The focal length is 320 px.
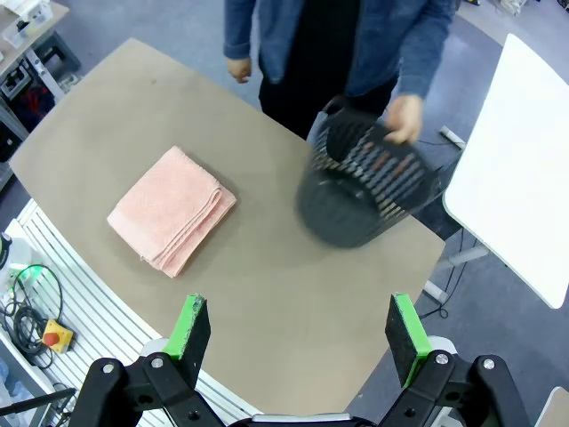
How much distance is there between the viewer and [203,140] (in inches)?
31.72

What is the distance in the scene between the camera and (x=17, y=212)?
5.391 feet

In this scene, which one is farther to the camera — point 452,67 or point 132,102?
point 452,67

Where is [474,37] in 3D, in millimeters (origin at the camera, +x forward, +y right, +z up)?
(2361, 1813, 1746)

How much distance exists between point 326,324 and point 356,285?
0.116 metres

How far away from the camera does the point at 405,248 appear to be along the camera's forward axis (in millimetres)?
767

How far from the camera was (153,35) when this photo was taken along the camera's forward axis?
2.029m

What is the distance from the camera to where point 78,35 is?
2.023 meters

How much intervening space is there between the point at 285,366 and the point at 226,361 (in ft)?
0.436

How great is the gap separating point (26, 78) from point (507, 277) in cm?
359.9

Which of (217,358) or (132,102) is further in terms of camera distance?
(132,102)

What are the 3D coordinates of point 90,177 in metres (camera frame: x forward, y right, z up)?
(0.755, -0.528, 0.114)

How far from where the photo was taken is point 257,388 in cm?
64.8

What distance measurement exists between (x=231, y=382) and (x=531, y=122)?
1.346 metres

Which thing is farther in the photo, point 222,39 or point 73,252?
point 222,39

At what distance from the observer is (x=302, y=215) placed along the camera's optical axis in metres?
0.748

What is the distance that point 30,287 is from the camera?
0.782 metres

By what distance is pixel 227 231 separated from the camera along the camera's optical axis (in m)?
0.745

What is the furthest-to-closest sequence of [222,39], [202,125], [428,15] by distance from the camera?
1. [222,39]
2. [202,125]
3. [428,15]

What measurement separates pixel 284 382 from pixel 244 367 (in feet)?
0.308

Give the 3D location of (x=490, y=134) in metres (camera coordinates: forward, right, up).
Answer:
(0.909, 0.692, 0.287)

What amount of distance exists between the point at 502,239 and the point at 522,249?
0.304 ft

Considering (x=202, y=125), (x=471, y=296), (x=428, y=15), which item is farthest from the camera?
(x=471, y=296)
